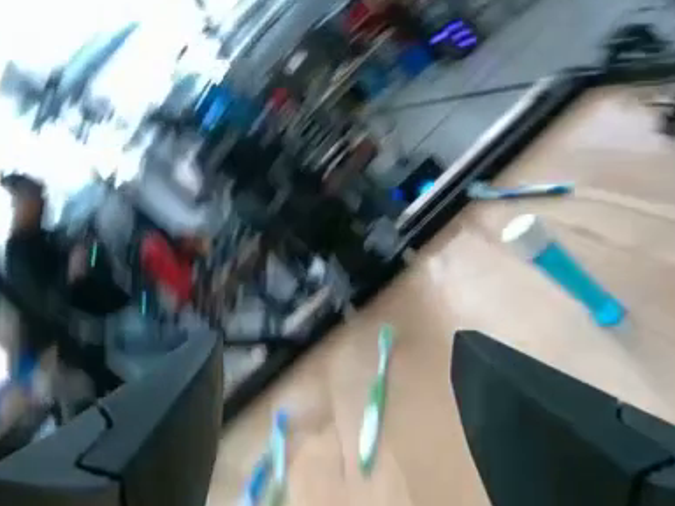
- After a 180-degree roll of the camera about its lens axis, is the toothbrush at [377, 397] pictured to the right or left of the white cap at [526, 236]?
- right
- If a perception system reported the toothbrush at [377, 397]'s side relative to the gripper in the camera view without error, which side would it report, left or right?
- right
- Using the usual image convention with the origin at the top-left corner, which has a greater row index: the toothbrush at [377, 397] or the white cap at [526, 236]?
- the toothbrush
